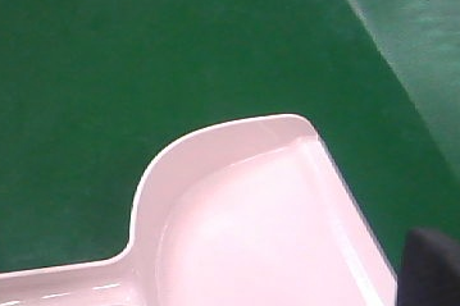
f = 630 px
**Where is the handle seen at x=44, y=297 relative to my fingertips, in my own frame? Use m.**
0.076 m to the left / 0.135 m down / 0.168 m forward

